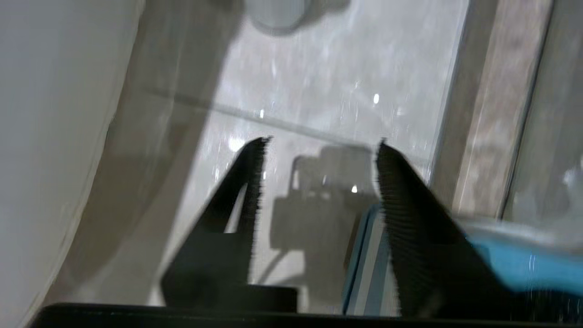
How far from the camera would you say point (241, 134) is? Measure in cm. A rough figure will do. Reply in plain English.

The estimated depth of point (241, 134) from the camera is 29 cm.

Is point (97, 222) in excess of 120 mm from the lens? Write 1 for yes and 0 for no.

1

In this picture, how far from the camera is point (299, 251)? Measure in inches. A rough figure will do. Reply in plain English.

Along the camera's viewing axis, point (299, 251) is 11 in out.

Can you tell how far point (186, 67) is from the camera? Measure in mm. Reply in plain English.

The depth of point (186, 67) is 299 mm.

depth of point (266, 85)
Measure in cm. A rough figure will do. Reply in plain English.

The estimated depth of point (266, 85) from the camera is 30 cm.

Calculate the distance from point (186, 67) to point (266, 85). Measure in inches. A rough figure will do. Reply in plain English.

The straight-line distance between point (186, 67) and point (266, 85) is 3 in.

